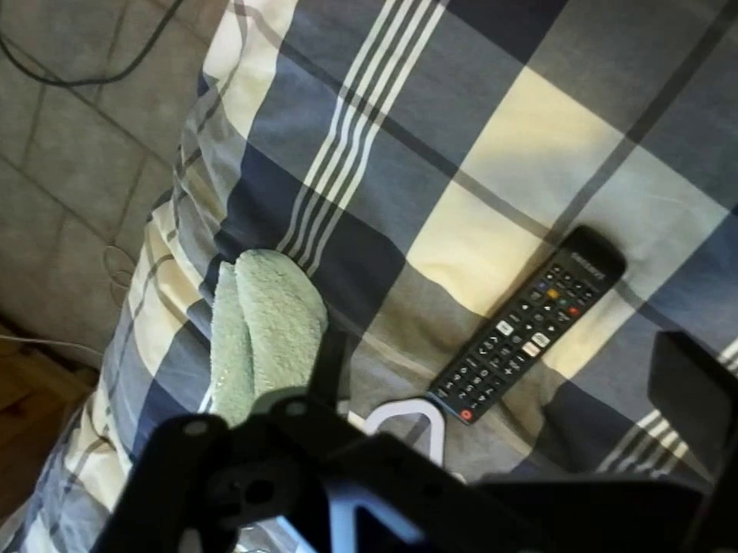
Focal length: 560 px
Of the remote seen at (532, 327) and the small towel seen at (277, 323), the lower depth value goes to the remote.
From the spot at (362, 284) to the spot at (382, 90) it is 0.145 metres.
Between the spot at (237, 337) and the spot at (382, 90), the greater distance from the camera belongs to the spot at (237, 337).
For the spot at (71, 193) versus the spot at (247, 304), closer to the camera is the spot at (247, 304).
